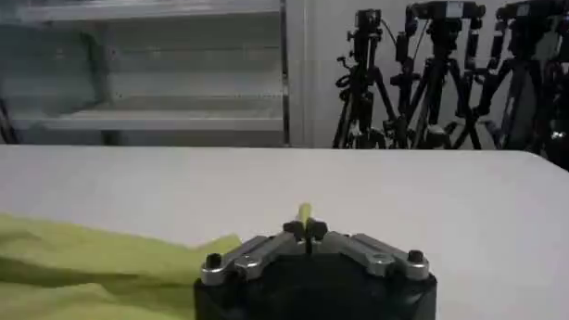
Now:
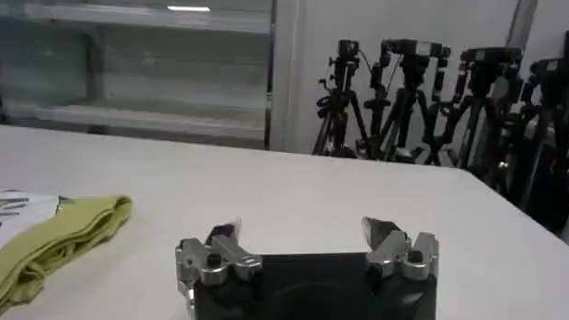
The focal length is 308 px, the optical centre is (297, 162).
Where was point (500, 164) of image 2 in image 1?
[554, 135]
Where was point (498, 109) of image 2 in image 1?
[547, 72]
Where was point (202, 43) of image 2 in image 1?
[207, 30]
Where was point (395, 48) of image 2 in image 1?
[421, 13]
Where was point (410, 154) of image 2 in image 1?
[443, 131]
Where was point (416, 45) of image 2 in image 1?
[446, 7]
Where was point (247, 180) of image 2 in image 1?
[276, 189]
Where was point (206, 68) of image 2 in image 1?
[214, 57]
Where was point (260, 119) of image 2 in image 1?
[278, 107]
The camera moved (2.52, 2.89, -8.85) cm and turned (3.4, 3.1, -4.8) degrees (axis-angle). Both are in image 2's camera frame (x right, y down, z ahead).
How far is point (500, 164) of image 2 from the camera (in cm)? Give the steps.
In image 1: (554, 135)
Lens distortion: small
With the camera's turn undone = (554, 135) rotated by (-3.4, -3.1, 4.8) degrees = (527, 174)
Shift in x = 527 − 500 = 27 px
Pixels from centre = 527 − 297 = 230 px
Depth = (focal length × move right − pixels from centre × move ahead) / shift = (308 × 2.52 − 230 × (-8.85)) / 27 = (776.16 − (-2035.5)) / 27 = 2811.66 / 27 = 104.1 cm
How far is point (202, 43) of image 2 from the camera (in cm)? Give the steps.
In image 1: (207, 30)
Lens distortion: small
With the camera's turn undone = (207, 30) rotated by (-3.4, -3.1, 4.8) degrees = (202, 42)
Shift in y = 42 − 43 = -1 px, too small to triangulate
Depth ≈ 139.1 cm
